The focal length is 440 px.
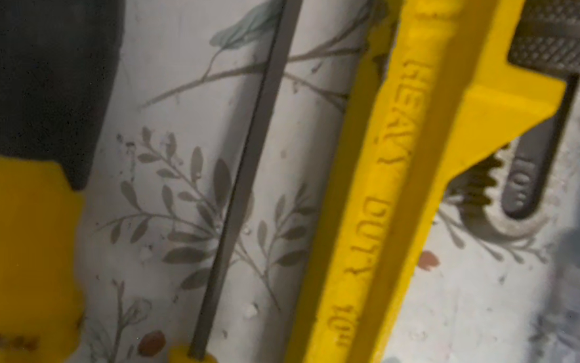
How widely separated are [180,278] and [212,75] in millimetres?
49

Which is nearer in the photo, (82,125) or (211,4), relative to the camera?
(82,125)

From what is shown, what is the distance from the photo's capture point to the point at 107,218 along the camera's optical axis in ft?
0.340

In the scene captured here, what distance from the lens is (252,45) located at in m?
0.110

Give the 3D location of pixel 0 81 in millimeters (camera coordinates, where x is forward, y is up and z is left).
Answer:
(70, 17, 52)

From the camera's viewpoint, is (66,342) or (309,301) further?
(309,301)

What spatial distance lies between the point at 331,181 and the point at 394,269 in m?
0.023

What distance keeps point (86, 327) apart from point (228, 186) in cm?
5.0

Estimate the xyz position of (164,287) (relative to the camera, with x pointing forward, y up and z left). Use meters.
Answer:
(0.110, -0.026, 0.033)

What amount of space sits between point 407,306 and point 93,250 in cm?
8.5

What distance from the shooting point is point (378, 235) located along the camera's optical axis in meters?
0.110

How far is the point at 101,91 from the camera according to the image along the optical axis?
8.1 centimetres

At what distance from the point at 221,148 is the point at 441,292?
7.0 centimetres

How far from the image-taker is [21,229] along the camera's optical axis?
7.7 cm

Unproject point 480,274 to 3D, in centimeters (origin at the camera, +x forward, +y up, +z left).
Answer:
(13.7, -2.3, -4.8)

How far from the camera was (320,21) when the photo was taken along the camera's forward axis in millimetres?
115

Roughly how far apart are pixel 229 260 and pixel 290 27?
0.183ft

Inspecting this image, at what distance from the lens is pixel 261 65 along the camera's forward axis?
0.365ft

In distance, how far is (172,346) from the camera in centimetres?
11.2

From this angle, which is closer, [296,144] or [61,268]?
[61,268]

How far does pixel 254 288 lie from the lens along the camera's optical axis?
11.8cm
